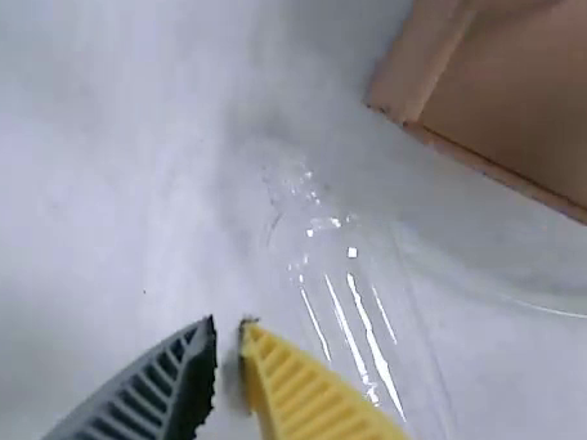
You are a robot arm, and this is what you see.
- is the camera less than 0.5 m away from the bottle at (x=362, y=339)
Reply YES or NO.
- YES
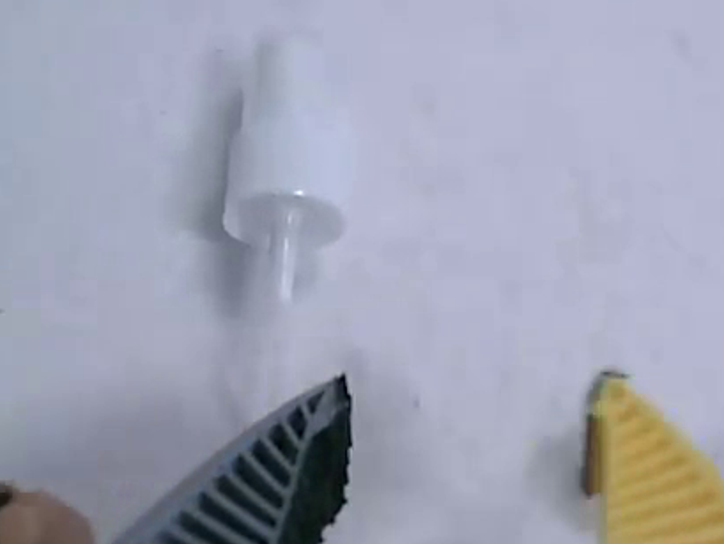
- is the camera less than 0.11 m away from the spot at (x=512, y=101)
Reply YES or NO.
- NO
